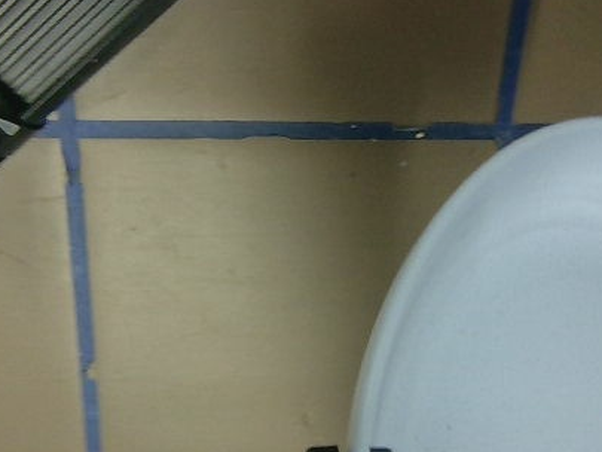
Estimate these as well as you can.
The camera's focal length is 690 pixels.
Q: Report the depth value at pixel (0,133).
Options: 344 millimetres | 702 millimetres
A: 344 millimetres
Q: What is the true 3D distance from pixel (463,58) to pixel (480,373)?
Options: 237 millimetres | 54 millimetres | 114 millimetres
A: 237 millimetres
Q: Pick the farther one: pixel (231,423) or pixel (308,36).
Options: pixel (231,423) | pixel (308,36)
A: pixel (231,423)
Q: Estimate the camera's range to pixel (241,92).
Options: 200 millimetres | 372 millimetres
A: 372 millimetres
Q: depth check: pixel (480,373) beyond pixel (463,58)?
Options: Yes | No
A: No
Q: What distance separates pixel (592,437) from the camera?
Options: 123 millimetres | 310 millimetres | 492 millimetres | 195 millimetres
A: 195 millimetres
